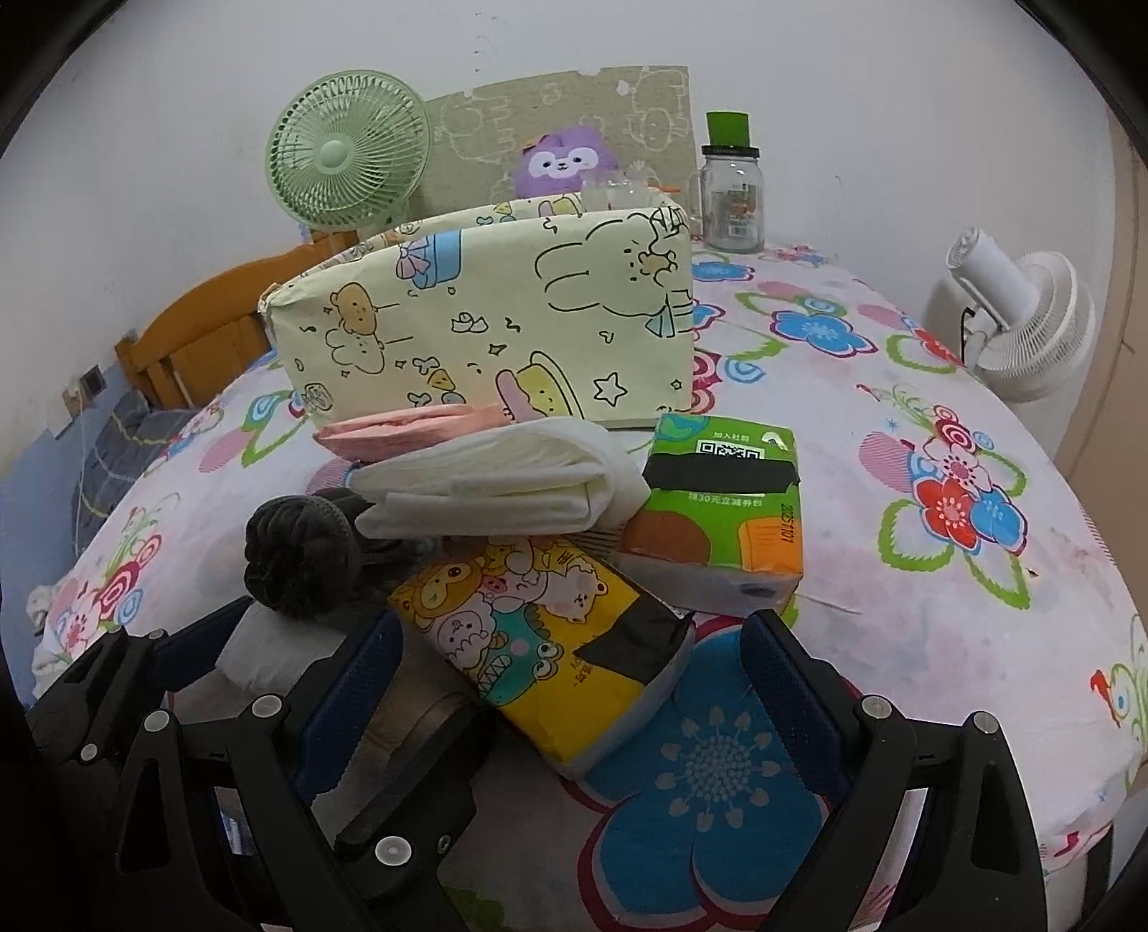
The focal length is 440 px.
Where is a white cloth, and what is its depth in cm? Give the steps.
Location: (552, 474)
Edge pixels: (491, 429), (505, 535)
Apparent size = √((505 − 491)² + (535 − 429)²) = 107 px
True size ≈ 2.7 cm
Depth = focal length × true size ÷ apparent size = 440 × 2.7 ÷ 107 = 11.1 cm
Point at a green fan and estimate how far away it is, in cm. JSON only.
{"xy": [349, 147], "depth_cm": 33.0}
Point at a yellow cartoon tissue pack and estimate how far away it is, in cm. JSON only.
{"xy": [564, 645], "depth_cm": 9.9}
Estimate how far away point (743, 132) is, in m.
0.356
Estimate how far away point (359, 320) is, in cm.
16.2
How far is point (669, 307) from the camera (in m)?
0.153
